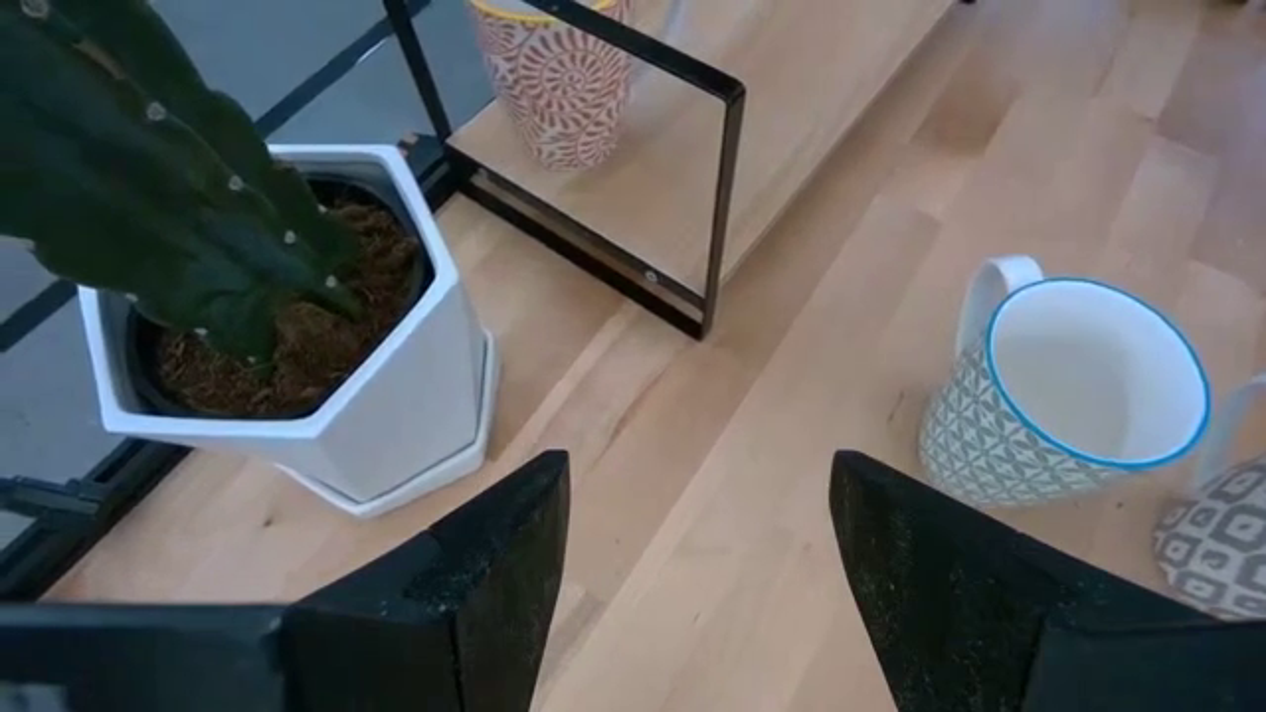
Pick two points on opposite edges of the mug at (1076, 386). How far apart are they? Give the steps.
Actual span ≈ 9.8 cm
Edges: (1036, 503), (1111, 288)
Span in the image = √((1111 − 1036)² + (503 − 288)²) = 228 px
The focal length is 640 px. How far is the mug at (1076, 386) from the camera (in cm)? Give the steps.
Depth = focal length × actual span ÷ span in the image = 640 × 9.8 ÷ 228 = 27.5 cm
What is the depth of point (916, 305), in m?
0.39
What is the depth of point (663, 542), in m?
0.33
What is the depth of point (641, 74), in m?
0.43
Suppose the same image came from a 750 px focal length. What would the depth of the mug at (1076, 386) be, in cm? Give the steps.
Depth = focal length × actual span ÷ span in the image = 750 × 9.8 ÷ 228 = 32.2 cm
